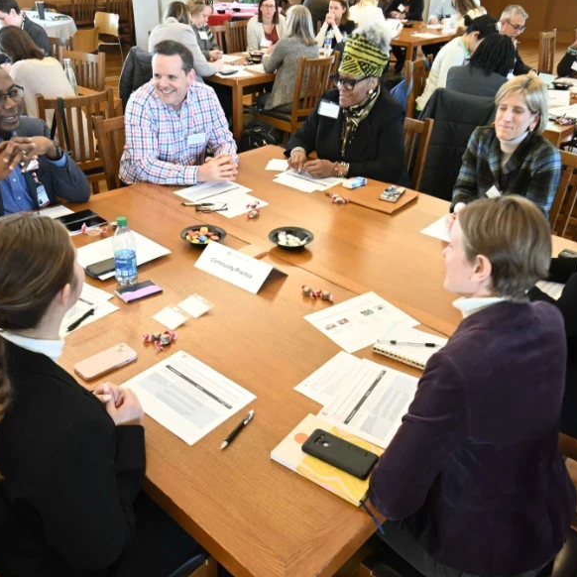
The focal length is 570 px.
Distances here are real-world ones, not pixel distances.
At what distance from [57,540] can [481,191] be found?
85.1 inches

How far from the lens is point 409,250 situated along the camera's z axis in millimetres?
2043

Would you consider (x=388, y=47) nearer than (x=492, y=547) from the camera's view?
No

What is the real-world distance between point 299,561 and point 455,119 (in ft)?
8.27

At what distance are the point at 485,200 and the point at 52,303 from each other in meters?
0.87

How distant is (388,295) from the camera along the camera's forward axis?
1.78 metres

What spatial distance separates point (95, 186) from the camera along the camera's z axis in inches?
149

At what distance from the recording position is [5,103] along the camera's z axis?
2.08m

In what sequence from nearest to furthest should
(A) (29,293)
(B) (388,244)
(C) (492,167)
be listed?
(A) (29,293) → (B) (388,244) → (C) (492,167)

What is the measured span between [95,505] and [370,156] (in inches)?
86.6

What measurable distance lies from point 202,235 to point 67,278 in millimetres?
1004

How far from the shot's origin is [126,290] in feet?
5.72

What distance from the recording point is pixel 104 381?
140cm

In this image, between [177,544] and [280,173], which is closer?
[177,544]

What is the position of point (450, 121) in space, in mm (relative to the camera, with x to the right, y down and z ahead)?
(855, -886, 2980)

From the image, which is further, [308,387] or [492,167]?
[492,167]

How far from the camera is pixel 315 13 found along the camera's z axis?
6.25m

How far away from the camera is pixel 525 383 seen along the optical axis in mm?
1079

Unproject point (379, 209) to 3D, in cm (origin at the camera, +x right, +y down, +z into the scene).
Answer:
(37, -33, 233)

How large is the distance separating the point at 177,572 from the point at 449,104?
8.44ft

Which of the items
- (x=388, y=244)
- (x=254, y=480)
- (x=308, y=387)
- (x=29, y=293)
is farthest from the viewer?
(x=388, y=244)

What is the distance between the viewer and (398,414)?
1.34m

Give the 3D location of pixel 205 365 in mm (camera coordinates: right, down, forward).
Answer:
(-215, 196, 1473)
